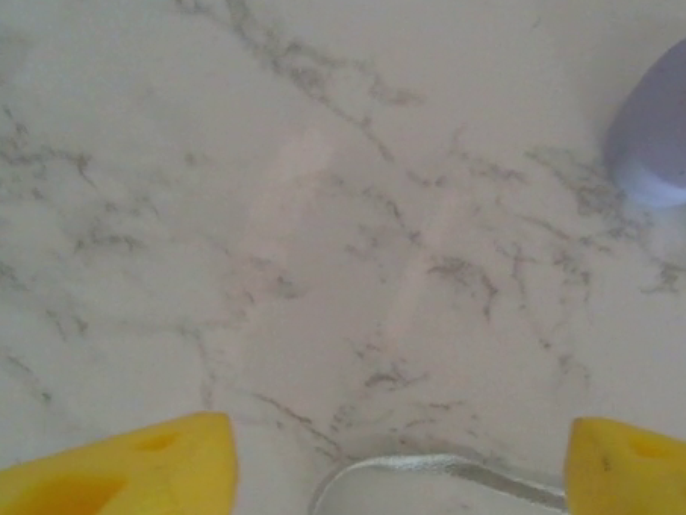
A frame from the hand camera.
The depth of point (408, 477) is 18.2 centimeters.
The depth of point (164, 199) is 20.3 centimeters.
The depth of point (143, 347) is 19.3 centimeters.
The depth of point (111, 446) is 8.1 centimeters.
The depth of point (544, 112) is 20.8 centimeters.
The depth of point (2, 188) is 20.5 centimeters.
